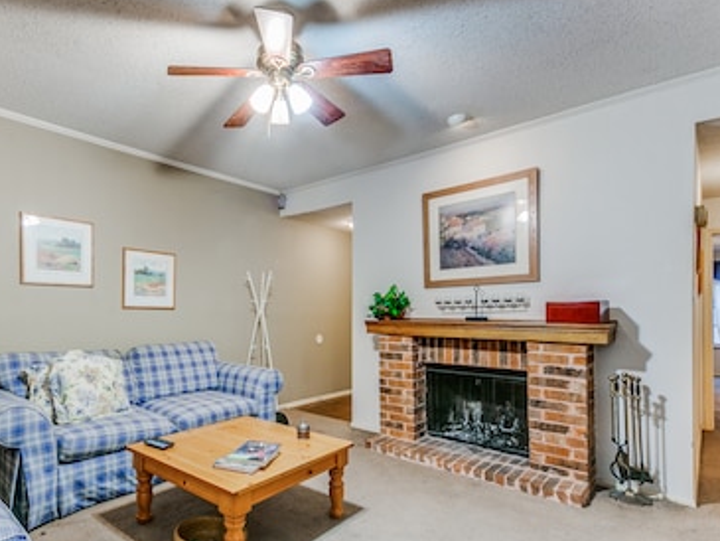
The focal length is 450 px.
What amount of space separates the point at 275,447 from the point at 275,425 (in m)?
0.52

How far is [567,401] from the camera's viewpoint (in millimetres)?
3119

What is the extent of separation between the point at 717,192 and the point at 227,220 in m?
4.51

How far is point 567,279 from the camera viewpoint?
349 cm

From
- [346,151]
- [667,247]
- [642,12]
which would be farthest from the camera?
[346,151]

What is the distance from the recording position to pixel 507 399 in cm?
358

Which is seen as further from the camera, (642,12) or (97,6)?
(642,12)

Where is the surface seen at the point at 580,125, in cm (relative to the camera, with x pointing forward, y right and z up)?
(349, 140, 93)

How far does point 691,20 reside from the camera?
2553mm

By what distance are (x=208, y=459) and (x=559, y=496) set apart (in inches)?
81.8

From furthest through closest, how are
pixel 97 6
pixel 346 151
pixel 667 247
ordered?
pixel 346 151 → pixel 667 247 → pixel 97 6

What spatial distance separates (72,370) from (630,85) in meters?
3.85

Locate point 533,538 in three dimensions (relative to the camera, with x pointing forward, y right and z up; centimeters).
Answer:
(235, 83, -136)

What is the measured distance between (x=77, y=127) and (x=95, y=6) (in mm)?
1483

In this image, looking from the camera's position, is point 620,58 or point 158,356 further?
point 158,356

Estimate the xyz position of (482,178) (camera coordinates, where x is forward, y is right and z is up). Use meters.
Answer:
(3.87, 0.87, 0.68)

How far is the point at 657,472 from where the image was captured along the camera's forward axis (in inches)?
119

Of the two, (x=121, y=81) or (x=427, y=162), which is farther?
(x=427, y=162)

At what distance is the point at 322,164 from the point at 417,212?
0.96 m

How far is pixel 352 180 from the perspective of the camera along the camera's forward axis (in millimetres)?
4553

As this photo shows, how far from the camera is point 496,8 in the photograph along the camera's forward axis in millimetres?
2301

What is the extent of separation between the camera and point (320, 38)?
2362 mm

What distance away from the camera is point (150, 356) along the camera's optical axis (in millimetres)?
3323
